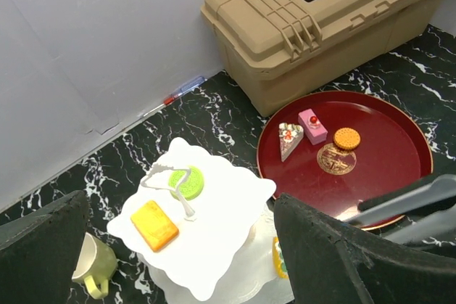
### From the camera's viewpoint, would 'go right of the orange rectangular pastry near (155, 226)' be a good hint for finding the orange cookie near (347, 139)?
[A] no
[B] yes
B

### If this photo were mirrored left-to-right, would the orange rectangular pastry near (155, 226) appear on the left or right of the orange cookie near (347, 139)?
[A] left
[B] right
B

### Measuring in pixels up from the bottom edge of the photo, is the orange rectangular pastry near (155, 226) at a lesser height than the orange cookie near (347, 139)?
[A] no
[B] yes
B

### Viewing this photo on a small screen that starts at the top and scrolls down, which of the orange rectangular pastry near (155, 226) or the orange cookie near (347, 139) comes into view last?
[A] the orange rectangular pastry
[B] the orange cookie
A

